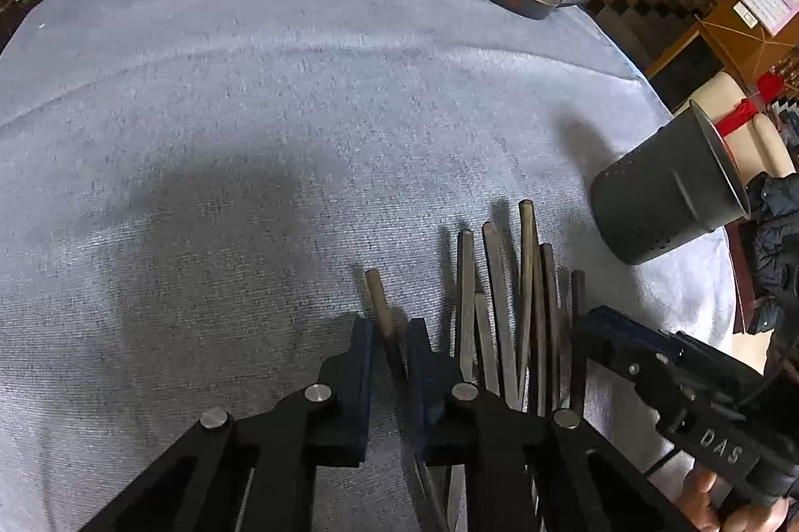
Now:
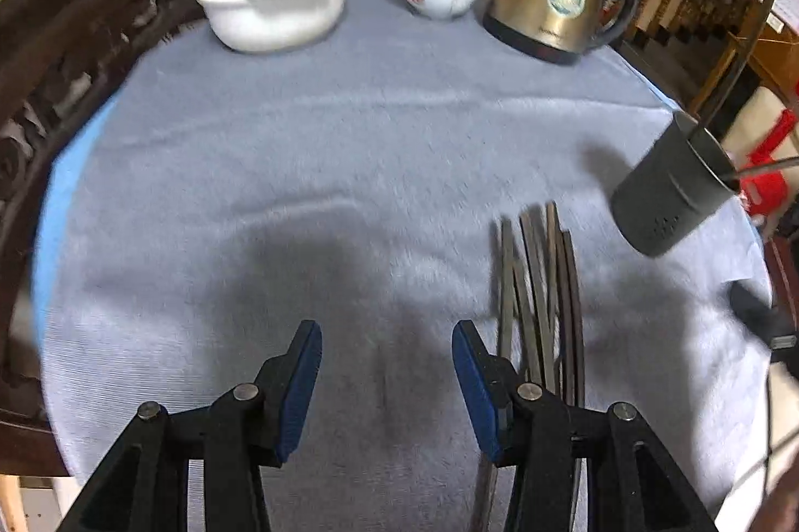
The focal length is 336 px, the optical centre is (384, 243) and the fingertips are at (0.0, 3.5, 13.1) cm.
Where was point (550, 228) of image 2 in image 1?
[525, 240]
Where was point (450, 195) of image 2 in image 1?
[383, 182]
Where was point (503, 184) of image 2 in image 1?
[458, 167]
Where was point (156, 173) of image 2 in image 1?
[10, 167]
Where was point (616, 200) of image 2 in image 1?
[597, 193]
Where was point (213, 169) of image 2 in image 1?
[69, 155]
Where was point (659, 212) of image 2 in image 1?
[654, 220]
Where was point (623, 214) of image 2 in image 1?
[604, 212]
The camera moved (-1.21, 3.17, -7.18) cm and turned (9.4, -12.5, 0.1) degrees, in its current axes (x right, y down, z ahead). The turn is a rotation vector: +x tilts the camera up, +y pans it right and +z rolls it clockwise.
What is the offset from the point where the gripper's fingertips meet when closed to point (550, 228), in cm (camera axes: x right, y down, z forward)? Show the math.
Match in image 1: (525, 240)
Lens distortion: too large to triangulate
Depth by eye ≈ 20.7 cm
Right of the camera ≈ 11.2 cm
Down from the camera ≈ -1.0 cm
Offset = (right, down, depth) - fingertips = (11.2, -1.0, 20.7) - (0.0, 3.5, 13.1) = (11.2, -4.5, 7.6) cm
Would closing now pinch that exact spot? no
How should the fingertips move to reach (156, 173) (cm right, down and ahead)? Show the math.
Match in image 1: (10, 167)
Lens distortion: too large to triangulate
Depth by eye ≈ 21.4 cm
Right of the camera ≈ -17.8 cm
Down from the camera ≈ -5.5 cm
Offset = (right, down, depth) - fingertips = (-17.8, -5.5, 21.4) - (0.0, 3.5, 13.1) = (-17.8, -9.0, 8.3) cm
Would closing now pinch that exact spot? no
